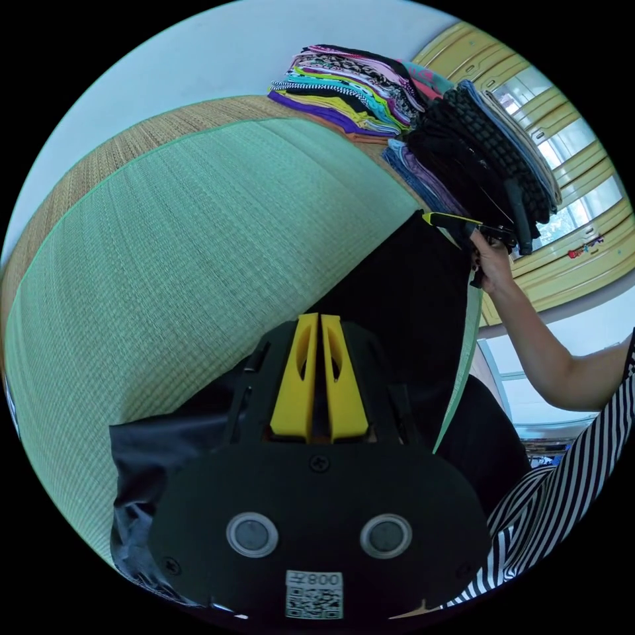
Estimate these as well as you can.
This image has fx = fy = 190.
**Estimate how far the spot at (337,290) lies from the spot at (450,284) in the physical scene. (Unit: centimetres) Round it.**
Approx. 36 cm

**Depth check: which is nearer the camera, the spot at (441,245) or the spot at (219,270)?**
The spot at (219,270)

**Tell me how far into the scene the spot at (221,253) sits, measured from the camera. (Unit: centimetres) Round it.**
Approx. 26 cm

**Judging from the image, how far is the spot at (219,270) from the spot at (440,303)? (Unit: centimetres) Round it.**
Approx. 48 cm

